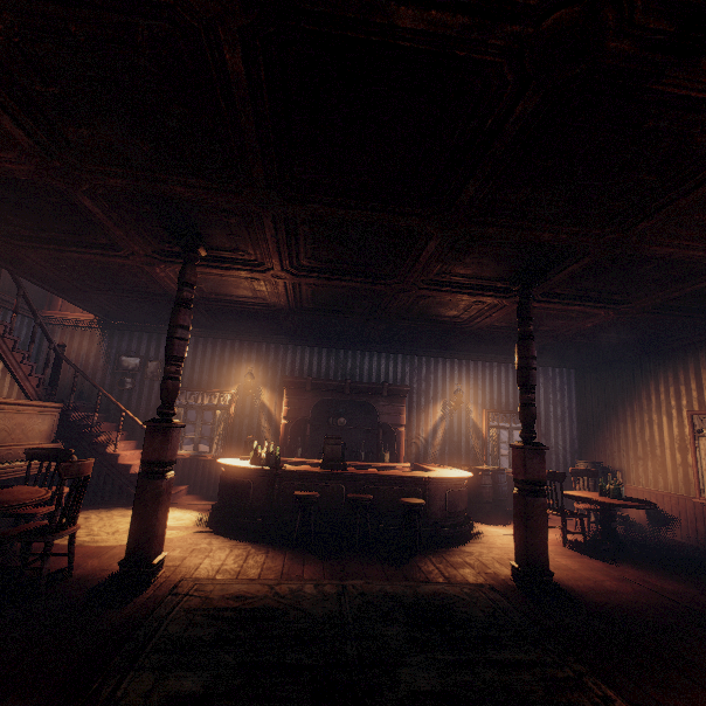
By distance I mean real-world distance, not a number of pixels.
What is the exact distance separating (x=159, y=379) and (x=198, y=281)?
4096mm

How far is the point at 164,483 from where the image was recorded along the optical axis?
414cm

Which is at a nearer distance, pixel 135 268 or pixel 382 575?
pixel 382 575

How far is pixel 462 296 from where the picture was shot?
610 cm

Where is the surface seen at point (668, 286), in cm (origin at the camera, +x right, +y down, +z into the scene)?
(444, -93, 523)

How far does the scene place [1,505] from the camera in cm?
354

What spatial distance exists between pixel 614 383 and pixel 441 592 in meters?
7.60

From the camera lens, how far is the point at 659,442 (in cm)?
771

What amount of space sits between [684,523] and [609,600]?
4460mm

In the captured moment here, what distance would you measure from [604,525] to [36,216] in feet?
31.5

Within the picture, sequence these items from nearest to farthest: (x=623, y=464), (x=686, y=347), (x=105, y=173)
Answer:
1. (x=105, y=173)
2. (x=686, y=347)
3. (x=623, y=464)

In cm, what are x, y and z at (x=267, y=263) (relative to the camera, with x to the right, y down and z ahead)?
(-122, -127, 536)

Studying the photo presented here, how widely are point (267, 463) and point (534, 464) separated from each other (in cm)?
430

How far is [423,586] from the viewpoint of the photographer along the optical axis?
414 centimetres

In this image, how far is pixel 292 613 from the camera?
133 inches

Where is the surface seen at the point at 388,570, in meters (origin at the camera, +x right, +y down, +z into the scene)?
(0.45, 2.73, 4.66)

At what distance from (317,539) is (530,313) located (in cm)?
459

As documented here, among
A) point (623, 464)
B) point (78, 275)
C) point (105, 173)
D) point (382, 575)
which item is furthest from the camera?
point (623, 464)

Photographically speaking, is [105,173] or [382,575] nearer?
[105,173]

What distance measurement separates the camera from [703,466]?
22.2 feet

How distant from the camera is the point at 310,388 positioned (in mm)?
9034

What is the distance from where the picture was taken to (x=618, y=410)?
882 centimetres

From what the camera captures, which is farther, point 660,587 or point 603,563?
point 603,563
